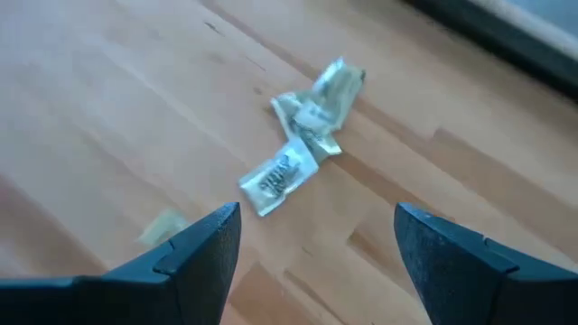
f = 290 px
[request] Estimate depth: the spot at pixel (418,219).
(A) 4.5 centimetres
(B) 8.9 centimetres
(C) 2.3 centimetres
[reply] (B) 8.9 centimetres
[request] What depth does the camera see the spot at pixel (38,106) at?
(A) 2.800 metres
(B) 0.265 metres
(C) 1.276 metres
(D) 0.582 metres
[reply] (B) 0.265 metres
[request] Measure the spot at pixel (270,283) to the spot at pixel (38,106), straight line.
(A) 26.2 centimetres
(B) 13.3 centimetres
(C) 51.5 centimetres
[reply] (A) 26.2 centimetres
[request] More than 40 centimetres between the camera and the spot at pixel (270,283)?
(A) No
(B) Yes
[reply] (A) No
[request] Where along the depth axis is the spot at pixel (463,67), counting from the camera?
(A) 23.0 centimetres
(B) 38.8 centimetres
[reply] (A) 23.0 centimetres
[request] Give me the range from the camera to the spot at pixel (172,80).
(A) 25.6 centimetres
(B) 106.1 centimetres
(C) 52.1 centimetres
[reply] (A) 25.6 centimetres
